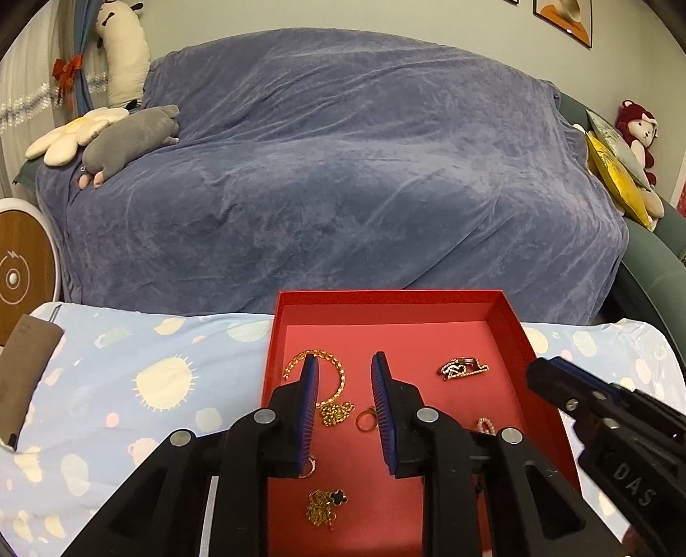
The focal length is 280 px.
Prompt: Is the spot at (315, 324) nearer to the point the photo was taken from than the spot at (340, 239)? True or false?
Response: true

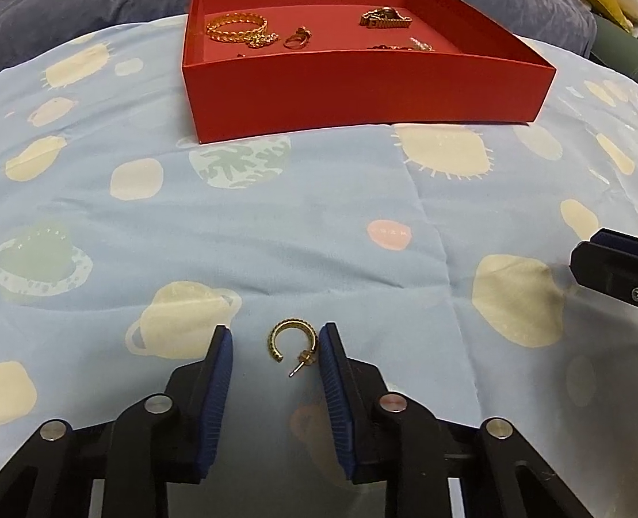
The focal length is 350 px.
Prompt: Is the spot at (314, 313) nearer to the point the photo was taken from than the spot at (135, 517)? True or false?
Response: false

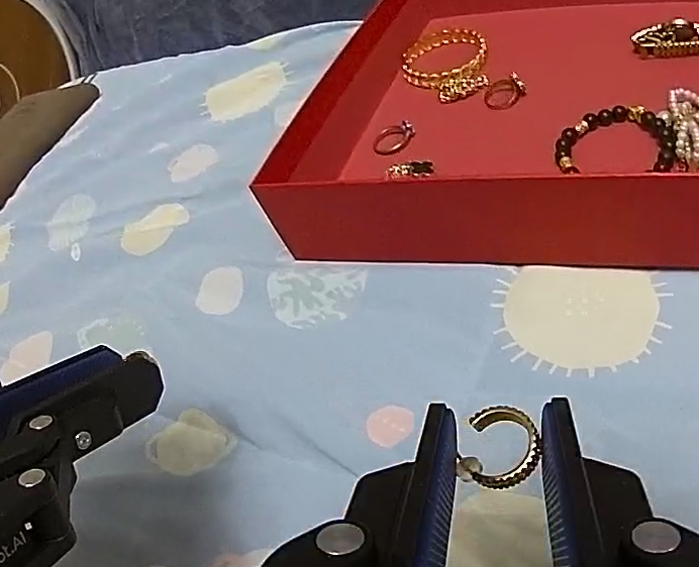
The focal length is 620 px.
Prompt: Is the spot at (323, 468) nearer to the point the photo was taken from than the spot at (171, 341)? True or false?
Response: true

